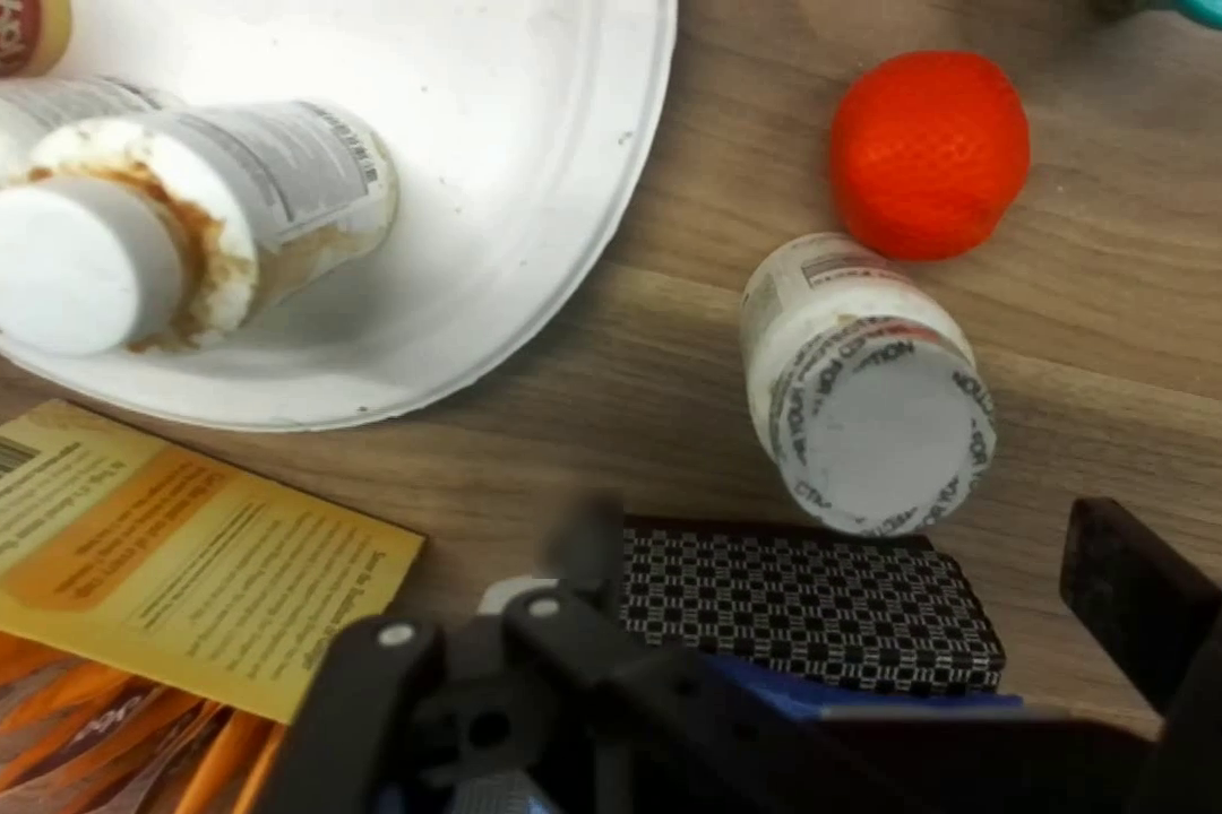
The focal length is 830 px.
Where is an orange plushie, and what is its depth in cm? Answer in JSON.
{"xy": [929, 154], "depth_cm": 16.8}
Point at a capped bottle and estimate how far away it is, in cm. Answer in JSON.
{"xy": [290, 188], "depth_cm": 15.7}
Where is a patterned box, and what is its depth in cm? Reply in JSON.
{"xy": [799, 605], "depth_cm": 20.8}
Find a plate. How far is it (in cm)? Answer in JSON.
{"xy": [506, 225], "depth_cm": 20.7}
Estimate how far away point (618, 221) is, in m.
0.216
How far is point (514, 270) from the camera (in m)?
0.202
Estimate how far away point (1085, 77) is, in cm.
20.1
